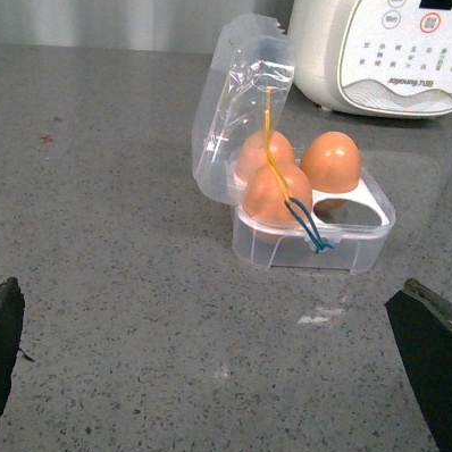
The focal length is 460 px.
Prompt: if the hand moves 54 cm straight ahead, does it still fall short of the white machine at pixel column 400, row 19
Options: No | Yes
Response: No

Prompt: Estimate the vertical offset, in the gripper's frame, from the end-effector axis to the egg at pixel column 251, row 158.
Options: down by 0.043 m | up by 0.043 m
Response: down by 0.043 m

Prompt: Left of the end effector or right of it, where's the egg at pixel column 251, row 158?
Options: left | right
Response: right

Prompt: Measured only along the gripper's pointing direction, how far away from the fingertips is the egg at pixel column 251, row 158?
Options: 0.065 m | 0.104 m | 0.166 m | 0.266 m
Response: 0.166 m

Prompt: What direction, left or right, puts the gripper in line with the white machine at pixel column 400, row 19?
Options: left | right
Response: right

